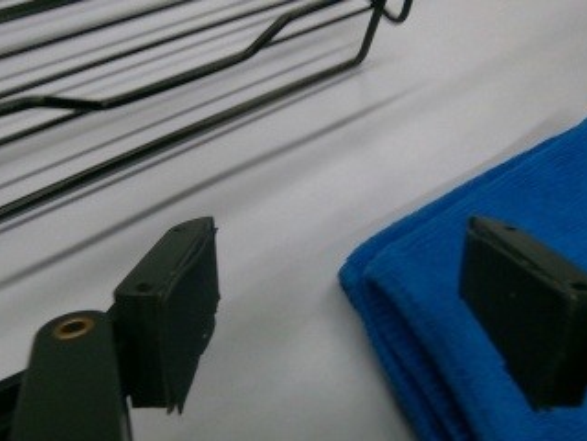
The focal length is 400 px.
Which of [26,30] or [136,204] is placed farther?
[26,30]

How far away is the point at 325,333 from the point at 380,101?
11.2cm

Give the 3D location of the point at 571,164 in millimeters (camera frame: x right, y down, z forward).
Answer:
(113, -23, 159)

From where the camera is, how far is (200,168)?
162 mm

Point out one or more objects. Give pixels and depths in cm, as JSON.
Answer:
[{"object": "cloth", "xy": [542, 212], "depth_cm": 15.1}, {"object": "rack", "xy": [138, 92], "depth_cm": 17.5}]

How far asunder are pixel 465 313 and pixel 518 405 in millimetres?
29

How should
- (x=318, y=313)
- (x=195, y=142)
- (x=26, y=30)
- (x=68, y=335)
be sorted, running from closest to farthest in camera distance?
(x=68, y=335) → (x=318, y=313) → (x=195, y=142) → (x=26, y=30)

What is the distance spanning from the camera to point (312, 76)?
0.188 m

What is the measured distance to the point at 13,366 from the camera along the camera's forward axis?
12.3 cm

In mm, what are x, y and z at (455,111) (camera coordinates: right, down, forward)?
(78, -52, 189)

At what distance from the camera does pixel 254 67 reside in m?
0.191

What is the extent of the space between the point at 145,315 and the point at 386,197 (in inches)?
4.65

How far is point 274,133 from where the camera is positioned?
0.569 feet

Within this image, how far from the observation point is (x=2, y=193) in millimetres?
149

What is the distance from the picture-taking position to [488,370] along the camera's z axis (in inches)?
4.07

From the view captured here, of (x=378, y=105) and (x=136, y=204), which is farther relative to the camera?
(x=378, y=105)

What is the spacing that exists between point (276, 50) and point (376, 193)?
9.2 centimetres

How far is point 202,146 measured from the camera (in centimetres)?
16.7
